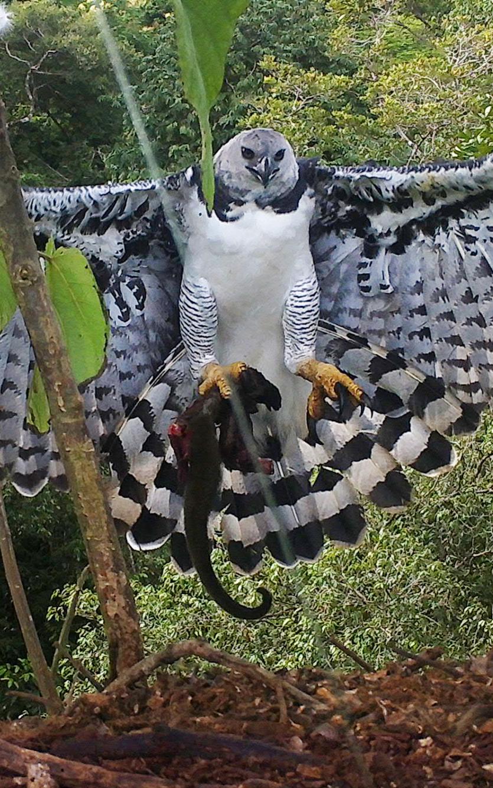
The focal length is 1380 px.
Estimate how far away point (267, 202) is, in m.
2.263
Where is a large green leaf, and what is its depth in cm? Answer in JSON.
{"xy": [72, 323], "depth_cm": 152.4}
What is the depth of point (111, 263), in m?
2.259
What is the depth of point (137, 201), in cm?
220.0
